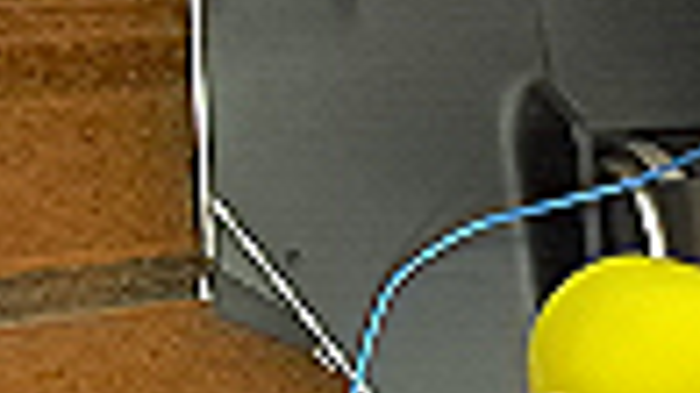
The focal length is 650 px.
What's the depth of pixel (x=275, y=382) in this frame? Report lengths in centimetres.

About 71.3 centimetres

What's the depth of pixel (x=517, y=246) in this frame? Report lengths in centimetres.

About 39.7 centimetres

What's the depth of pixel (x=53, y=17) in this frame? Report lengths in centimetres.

About 64.5 centimetres

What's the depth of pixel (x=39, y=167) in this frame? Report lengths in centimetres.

About 63.0 centimetres

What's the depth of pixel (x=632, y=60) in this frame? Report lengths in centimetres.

About 46.1 centimetres

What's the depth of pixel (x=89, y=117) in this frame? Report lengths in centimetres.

About 63.5 centimetres

